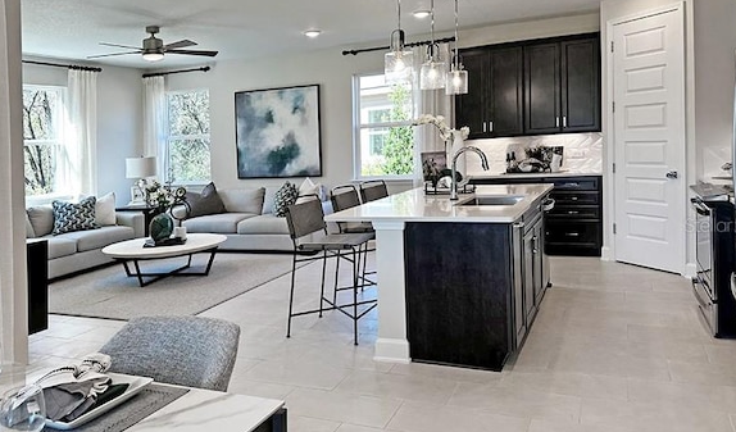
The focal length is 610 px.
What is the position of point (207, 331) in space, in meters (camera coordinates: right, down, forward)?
(-0.42, 0.30, 1.58)

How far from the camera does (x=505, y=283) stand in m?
3.29

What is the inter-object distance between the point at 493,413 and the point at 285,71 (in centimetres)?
683

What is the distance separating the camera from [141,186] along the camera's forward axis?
9.07m

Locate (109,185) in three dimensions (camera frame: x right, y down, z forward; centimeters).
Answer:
(-382, -46, 894)

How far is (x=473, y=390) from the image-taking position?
121 inches

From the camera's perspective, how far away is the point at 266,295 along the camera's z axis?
5381mm

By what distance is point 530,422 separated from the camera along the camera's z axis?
2.68m

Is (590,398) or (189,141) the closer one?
(590,398)

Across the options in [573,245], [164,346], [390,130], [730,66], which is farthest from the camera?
[390,130]

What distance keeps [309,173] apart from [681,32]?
4886mm

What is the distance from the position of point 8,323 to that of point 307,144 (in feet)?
20.4

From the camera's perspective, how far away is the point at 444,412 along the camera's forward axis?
9.23ft

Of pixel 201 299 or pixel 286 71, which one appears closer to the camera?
pixel 201 299

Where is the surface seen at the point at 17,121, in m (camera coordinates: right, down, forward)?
(-1.75, -0.47, 3.02)

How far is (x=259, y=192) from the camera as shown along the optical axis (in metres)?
8.60

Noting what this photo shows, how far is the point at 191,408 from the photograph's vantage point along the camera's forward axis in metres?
1.20

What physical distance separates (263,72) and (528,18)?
383cm

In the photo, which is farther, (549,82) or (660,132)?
(549,82)

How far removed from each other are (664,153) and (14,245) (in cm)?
540

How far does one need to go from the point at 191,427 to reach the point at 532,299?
3.30 metres

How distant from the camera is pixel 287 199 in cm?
793

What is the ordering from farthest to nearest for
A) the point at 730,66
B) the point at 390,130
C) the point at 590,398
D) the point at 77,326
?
the point at 390,130 > the point at 730,66 > the point at 77,326 > the point at 590,398
